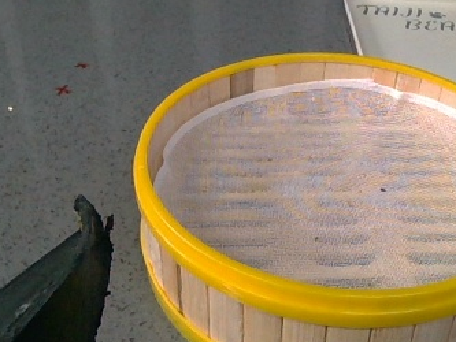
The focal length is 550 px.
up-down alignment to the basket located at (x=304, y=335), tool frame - down: 0.11 metres
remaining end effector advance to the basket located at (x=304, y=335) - 0.07 metres
